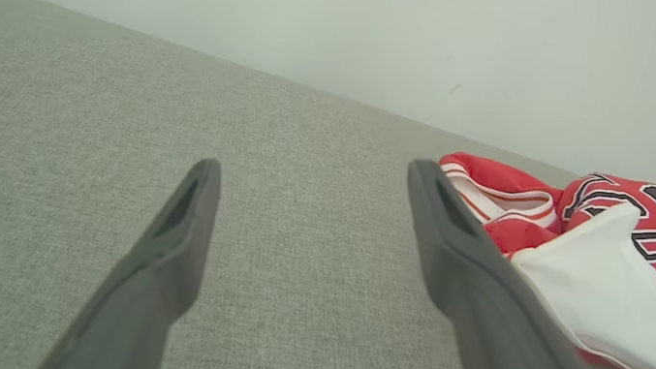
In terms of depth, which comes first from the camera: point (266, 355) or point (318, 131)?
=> point (266, 355)
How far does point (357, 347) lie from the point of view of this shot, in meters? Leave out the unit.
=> 0.225
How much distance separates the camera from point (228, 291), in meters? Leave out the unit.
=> 0.218
